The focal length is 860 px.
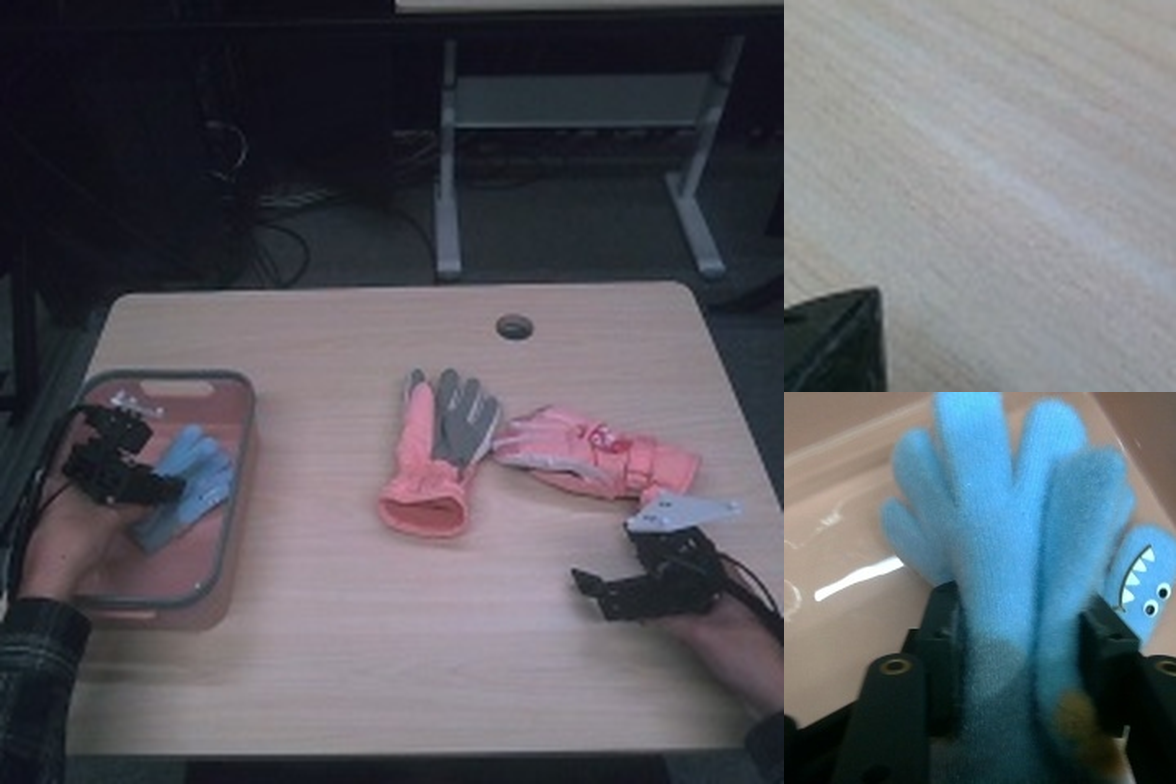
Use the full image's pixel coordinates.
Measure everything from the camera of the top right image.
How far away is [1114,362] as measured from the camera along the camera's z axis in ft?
0.353

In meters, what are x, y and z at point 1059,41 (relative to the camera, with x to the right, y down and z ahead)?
(0.013, -0.024, 0.140)

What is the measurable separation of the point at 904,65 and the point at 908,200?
0.083 feet

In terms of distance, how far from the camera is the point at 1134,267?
0.115 meters

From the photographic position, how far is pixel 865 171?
0.428 feet

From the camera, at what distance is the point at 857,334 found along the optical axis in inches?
3.32

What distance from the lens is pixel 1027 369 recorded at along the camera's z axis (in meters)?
0.109

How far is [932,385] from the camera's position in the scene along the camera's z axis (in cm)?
11.0

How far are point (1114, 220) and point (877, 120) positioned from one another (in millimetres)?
40

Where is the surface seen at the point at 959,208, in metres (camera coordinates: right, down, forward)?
(-0.002, 0.002, 0.125)

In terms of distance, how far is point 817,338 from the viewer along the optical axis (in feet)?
0.261

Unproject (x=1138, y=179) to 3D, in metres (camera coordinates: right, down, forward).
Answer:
(0.023, -0.002, 0.123)

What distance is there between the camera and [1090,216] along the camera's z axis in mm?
121

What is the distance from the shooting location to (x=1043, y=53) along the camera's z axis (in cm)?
13.9
